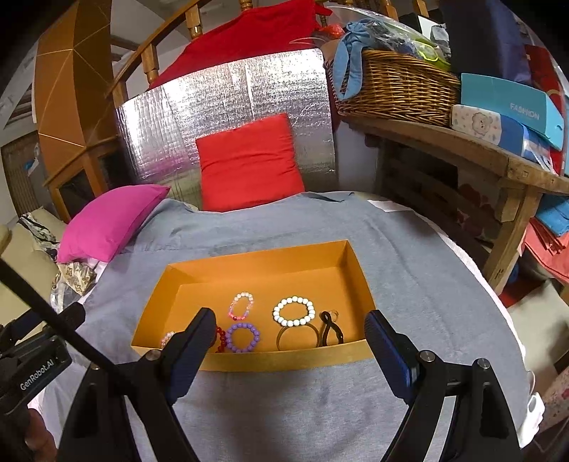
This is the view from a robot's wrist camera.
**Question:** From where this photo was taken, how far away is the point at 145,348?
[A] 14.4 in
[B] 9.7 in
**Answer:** B

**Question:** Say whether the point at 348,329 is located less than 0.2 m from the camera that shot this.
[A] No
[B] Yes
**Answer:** A

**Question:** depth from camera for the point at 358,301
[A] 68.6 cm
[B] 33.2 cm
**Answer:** B

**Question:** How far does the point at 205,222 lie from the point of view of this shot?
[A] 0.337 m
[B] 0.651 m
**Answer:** B

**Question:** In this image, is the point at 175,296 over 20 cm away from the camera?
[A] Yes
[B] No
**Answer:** A

